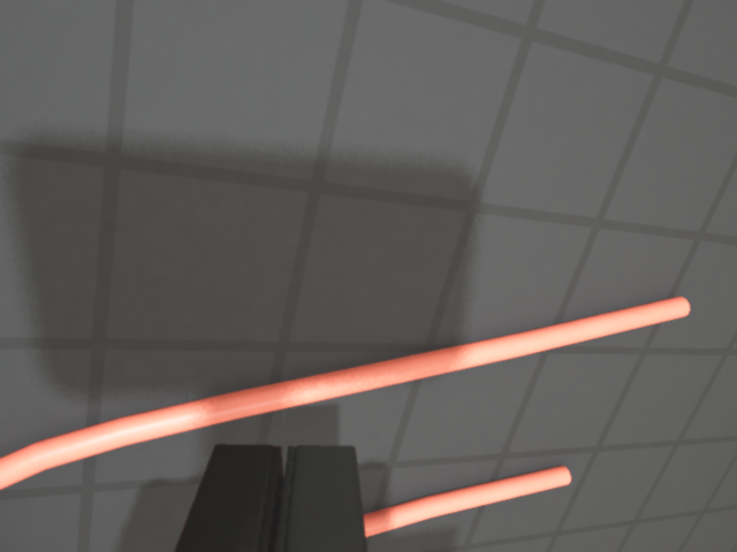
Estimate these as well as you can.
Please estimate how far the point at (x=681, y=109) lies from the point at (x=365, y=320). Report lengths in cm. Roughly 8.3 centimetres
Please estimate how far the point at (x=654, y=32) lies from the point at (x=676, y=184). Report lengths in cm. Roughly 3.8 centimetres
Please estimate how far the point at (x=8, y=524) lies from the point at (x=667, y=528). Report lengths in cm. Roughly 20.8 centimetres
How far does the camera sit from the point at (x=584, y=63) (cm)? Roughly 12.0 centimetres
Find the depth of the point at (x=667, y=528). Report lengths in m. Roughly 0.219 metres
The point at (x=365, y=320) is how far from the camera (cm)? Roughly 12.9 centimetres
